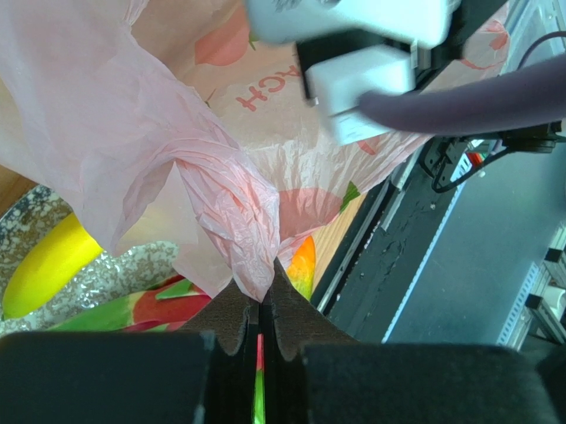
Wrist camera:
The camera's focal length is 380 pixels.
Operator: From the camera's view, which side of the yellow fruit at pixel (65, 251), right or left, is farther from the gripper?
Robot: Left.
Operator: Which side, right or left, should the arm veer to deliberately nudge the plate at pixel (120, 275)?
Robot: Left.
